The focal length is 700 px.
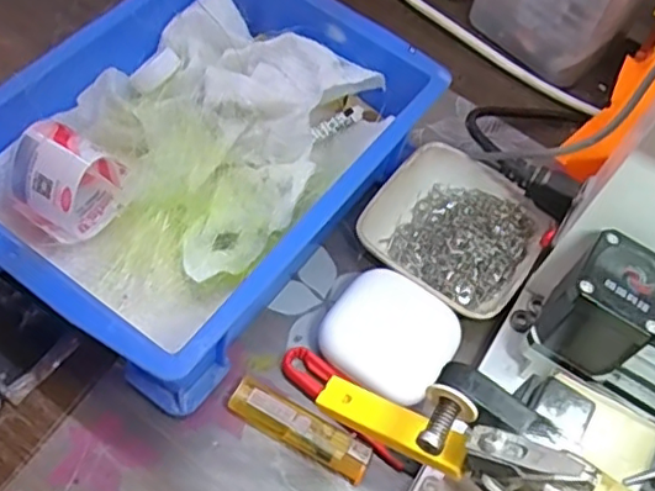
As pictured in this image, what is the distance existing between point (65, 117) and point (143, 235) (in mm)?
82

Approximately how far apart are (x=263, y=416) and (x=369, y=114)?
19.8 cm

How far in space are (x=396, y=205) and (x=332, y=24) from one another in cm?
11.7

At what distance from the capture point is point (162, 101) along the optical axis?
1.355ft

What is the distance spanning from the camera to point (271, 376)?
14.87 inches

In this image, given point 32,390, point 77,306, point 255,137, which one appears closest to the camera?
point 77,306

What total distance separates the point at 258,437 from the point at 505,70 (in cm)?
31.9

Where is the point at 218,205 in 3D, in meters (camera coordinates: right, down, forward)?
(-0.060, -0.022, 0.389)

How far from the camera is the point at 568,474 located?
221 millimetres

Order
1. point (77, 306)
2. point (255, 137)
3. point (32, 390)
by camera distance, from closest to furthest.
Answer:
point (77, 306) → point (32, 390) → point (255, 137)

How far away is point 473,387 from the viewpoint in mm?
245

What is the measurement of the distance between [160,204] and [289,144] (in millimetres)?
79

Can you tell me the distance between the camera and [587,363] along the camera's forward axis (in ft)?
1.103

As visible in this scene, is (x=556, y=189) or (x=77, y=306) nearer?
(x=77, y=306)

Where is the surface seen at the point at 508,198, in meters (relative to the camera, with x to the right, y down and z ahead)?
(0.113, -0.030, 0.437)

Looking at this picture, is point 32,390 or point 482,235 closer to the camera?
point 32,390

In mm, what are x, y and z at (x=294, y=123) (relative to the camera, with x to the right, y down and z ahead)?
(-18, -67, 389)

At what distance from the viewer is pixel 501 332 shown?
387 millimetres

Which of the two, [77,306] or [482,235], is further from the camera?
[482,235]

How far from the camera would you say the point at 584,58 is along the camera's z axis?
491 millimetres

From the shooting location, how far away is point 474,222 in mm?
423

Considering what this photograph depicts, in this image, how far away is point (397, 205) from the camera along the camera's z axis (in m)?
0.435
